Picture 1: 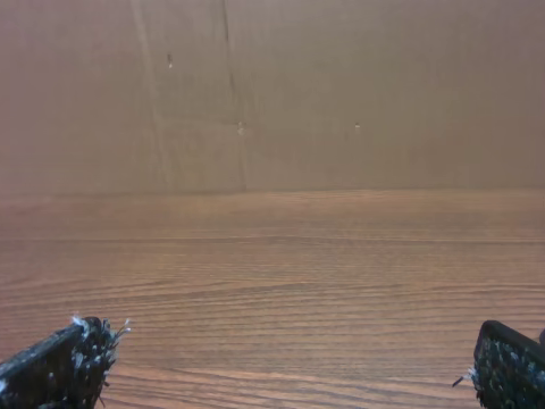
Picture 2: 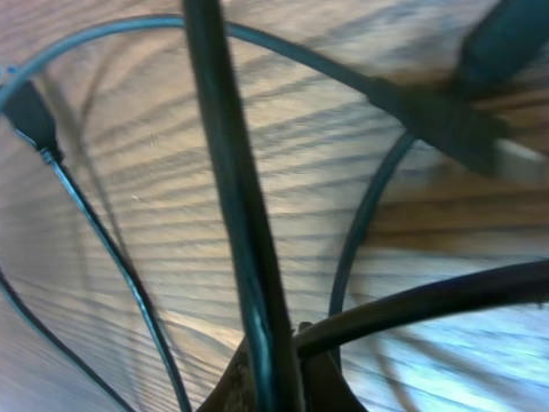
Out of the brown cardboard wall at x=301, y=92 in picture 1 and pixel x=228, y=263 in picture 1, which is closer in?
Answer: Pixel x=228, y=263 in picture 1 is closest.
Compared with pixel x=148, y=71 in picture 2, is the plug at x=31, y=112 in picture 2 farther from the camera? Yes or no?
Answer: Yes.
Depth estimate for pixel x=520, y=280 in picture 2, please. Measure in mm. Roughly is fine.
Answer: About 89 millimeters from the camera.
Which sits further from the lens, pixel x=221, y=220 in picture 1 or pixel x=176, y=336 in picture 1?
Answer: That's pixel x=221, y=220 in picture 1.
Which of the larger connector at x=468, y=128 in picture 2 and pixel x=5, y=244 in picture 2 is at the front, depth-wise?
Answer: The larger connector at x=468, y=128 in picture 2 is in front.
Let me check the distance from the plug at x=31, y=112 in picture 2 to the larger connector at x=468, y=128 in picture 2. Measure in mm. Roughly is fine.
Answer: I get 189 millimeters.
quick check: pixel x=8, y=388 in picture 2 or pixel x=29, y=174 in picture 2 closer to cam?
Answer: I'd say pixel x=29, y=174 in picture 2.
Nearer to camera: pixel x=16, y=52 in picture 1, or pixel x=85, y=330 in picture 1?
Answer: Pixel x=85, y=330 in picture 1 is nearer the lens.
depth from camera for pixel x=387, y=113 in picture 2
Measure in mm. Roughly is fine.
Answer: I'd estimate 101 millimeters.
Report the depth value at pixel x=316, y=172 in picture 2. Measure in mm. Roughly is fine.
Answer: I'd estimate 118 millimeters.
